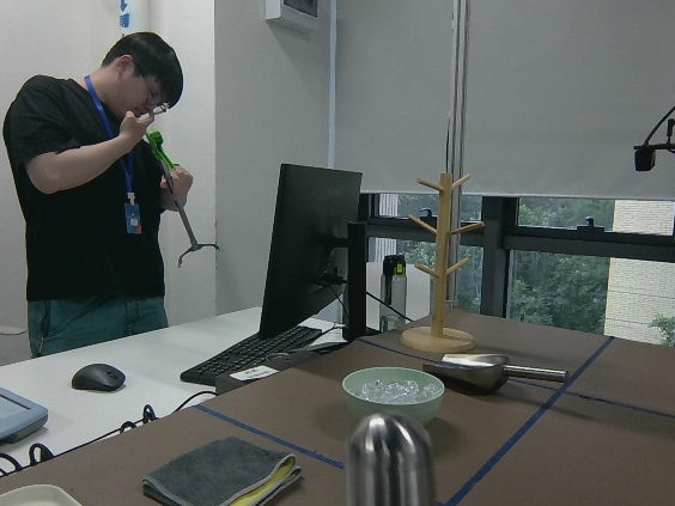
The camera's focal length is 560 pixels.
Of the spot at pixel [583, 69] and the spot at pixel [53, 164], the more distant from the viewpoint is the spot at pixel [583, 69].
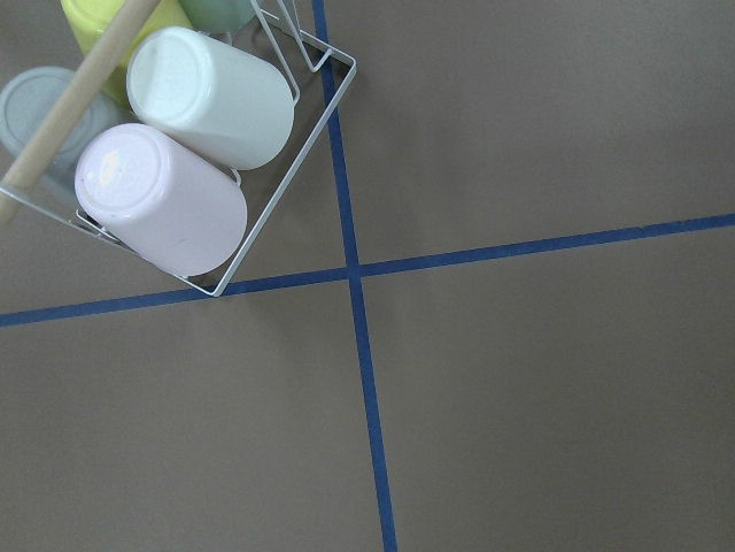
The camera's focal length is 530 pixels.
Of the spot at pixel [206, 98] and the spot at pixel [240, 303], the more distant from the viewpoint is the spot at pixel [240, 303].
